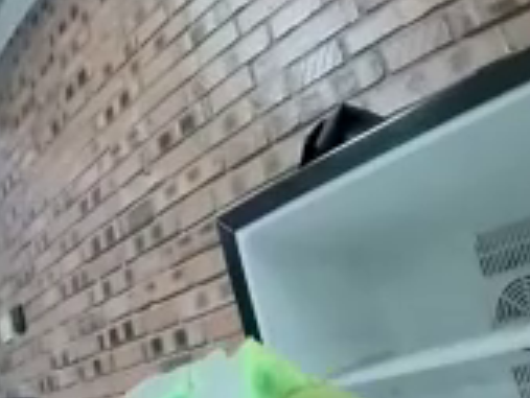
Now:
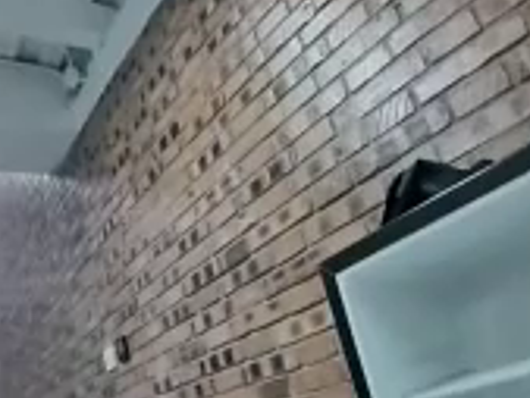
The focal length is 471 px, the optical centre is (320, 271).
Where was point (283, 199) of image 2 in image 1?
[194, 155]
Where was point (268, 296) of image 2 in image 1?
[172, 263]
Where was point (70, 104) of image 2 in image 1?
out of view
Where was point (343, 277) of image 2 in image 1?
[243, 235]
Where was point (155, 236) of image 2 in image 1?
[55, 195]
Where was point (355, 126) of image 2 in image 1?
[277, 77]
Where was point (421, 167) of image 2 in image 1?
[345, 116]
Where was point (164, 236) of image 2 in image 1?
[65, 195]
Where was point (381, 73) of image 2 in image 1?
[309, 20]
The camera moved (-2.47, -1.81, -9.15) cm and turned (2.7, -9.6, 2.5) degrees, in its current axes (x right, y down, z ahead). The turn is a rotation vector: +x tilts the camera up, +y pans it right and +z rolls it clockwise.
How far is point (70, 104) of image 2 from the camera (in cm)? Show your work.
In image 1: out of view, so can't triangulate
Depth ≈ 204.6 cm
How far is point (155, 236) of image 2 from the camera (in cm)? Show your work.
In image 1: (55, 195)
Lens distortion: too large to triangulate
Depth ≈ 148.3 cm
